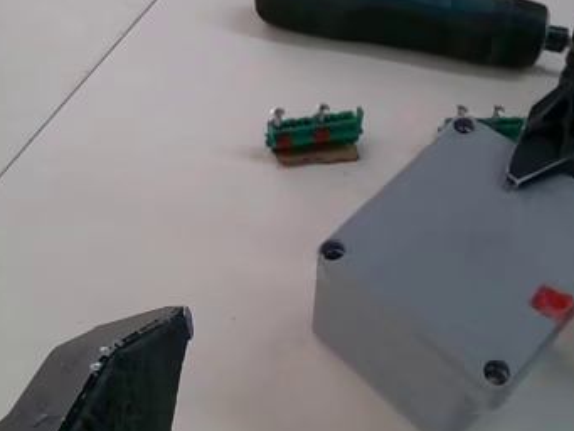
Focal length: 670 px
**Question:** Please check if the box @ 467,288's width goes beyond 10 cm.
**Answer:** No.

